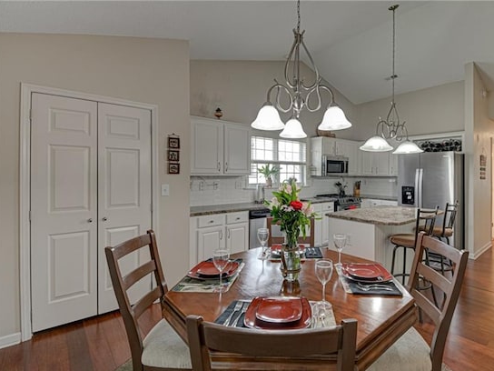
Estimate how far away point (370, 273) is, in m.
1.672
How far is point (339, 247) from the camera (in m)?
1.795
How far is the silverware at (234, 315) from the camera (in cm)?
123.9
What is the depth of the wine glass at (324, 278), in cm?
133.5
